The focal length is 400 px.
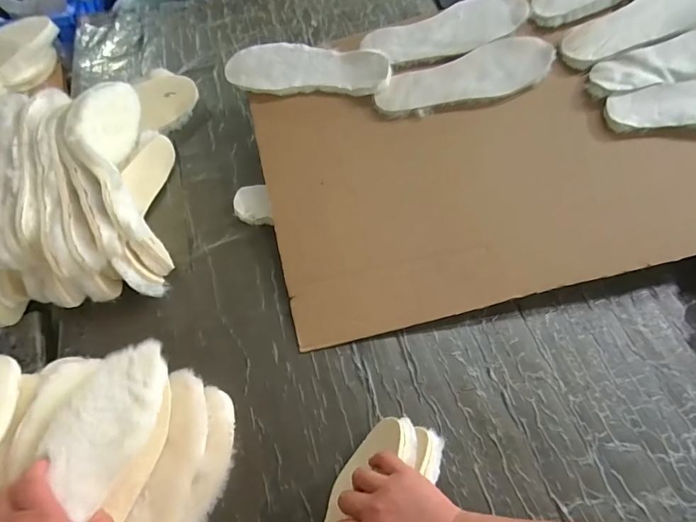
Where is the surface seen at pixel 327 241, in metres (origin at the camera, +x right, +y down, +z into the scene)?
(-0.030, -0.029, 0.608)

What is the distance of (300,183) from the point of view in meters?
0.617

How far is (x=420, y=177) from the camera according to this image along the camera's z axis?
59.3 cm

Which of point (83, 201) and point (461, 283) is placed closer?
point (83, 201)

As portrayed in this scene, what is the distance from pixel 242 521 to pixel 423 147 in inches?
21.25

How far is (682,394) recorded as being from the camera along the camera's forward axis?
1.727ft

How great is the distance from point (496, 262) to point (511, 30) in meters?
0.369

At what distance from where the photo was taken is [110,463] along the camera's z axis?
38.2cm

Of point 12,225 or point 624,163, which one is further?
point 624,163

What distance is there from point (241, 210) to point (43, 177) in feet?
0.845

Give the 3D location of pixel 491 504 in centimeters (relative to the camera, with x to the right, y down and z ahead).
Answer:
(16.6, 28.2, 46.9)

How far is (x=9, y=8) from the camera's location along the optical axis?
0.949 metres

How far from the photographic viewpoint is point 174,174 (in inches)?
27.64

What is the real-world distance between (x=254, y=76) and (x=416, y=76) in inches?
10.28

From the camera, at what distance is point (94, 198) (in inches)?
18.63

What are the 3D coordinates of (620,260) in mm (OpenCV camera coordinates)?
(375, 0, 557)

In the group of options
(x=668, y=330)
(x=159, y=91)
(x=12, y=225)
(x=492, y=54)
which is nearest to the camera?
(x=12, y=225)

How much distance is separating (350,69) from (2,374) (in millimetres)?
610

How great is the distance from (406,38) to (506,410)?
57.6cm

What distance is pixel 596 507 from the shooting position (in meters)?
0.462

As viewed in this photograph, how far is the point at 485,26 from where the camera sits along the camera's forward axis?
637 millimetres

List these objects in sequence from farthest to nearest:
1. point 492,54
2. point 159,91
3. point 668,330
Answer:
point 159,91 → point 492,54 → point 668,330

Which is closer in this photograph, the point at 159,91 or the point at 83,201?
the point at 83,201
